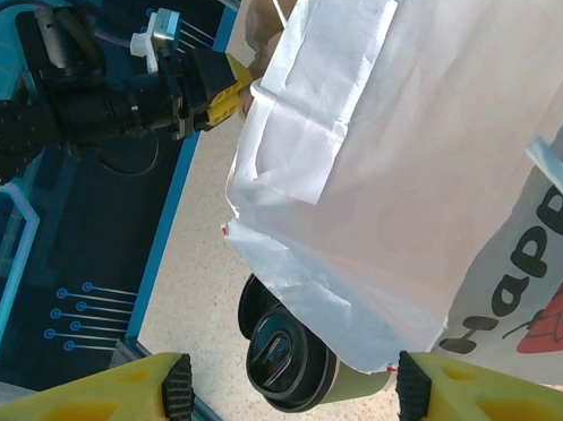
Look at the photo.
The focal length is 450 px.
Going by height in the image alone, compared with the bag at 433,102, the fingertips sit lower.
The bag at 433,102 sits 24 centimetres from the camera.
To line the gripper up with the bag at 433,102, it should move 8 centimetres right and 2 centimetres up.
